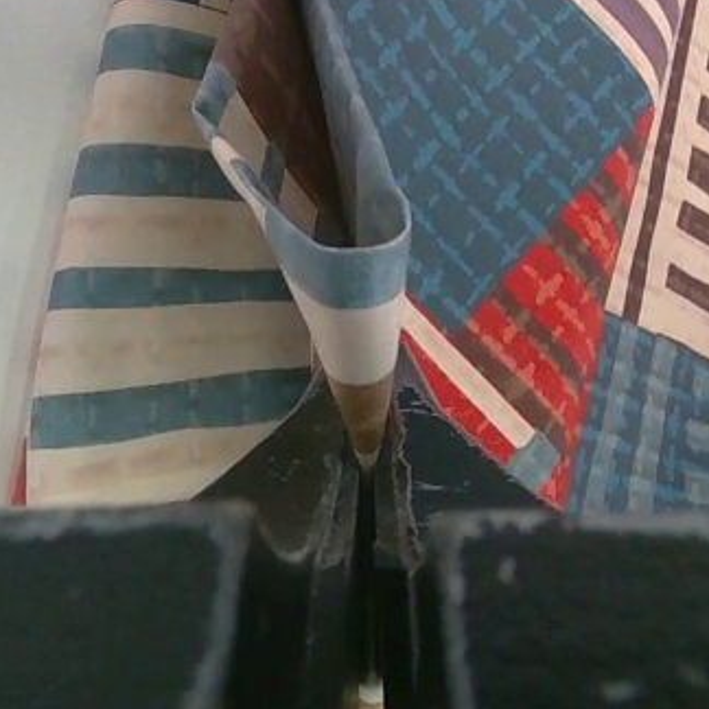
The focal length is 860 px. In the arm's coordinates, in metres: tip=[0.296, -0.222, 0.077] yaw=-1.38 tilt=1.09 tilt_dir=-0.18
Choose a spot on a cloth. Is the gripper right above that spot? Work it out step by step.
Cloth: at (443, 101)
Spot straight below the gripper: (235, 360)
Error right in the image ≈ 0.051 m
Error up in the image ≈ 0.065 m
Image right, in the arm's axes = (cos(yaw), sin(yaw)) = (cos(-1.38), sin(-1.38)) = (0.190, -0.982)
Image up, in the arm's axes = (-sin(yaw), cos(yaw)) = (0.982, 0.190)
Move = error right * image right + error up * image up = 0.051 * (0.190, -0.982) + 0.065 * (0.982, 0.190) = (0.074, -0.038) m
Goal = tip + move = (0.296, -0.222) + (0.074, -0.038) = (0.370, -0.260) m
Distance to move = sqrt(0.074^2 + (-0.038)^2) = 0.083 m
Lined up (within 0.02 m)? 0.083 >= 0.02, so no
